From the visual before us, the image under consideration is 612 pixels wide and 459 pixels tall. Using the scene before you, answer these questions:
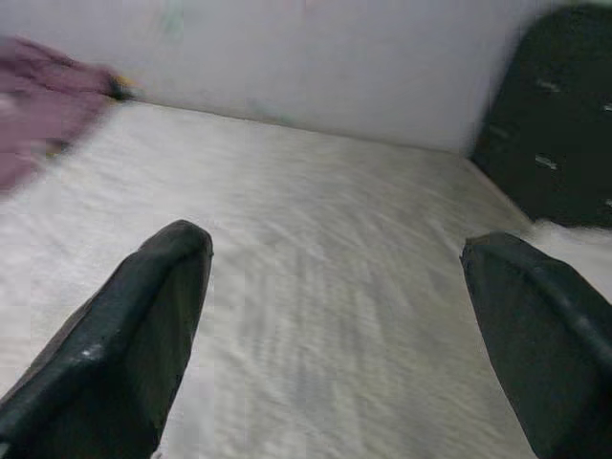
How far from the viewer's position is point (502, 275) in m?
0.08

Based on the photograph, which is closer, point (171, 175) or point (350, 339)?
point (350, 339)

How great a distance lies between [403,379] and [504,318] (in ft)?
1.84

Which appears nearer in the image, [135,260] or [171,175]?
[135,260]

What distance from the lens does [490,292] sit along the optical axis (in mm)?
90

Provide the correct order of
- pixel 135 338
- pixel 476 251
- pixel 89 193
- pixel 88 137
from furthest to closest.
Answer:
pixel 88 137 > pixel 89 193 > pixel 476 251 > pixel 135 338

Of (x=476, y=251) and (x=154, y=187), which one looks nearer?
(x=476, y=251)

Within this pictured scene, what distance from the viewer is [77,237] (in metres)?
0.73

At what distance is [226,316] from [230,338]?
0.04 m

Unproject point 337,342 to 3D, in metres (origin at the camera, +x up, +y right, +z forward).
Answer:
(-0.190, 0.048, 0.631)

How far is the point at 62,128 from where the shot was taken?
39.55 inches

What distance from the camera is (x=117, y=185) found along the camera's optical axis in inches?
35.48

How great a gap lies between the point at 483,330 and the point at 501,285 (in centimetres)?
1.6

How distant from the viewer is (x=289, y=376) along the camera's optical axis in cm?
56.0

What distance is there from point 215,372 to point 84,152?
0.74m

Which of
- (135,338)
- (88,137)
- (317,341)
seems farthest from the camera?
(88,137)

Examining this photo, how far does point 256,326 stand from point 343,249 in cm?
29.7

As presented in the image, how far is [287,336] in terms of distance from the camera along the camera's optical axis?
623mm

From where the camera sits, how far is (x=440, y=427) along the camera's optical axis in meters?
0.54

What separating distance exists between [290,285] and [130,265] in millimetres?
661

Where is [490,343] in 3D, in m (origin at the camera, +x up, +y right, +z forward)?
(-0.028, 0.043, 0.091)

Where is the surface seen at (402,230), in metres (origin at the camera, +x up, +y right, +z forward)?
(-0.013, 0.235, 0.962)

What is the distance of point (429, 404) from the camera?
1.851 feet
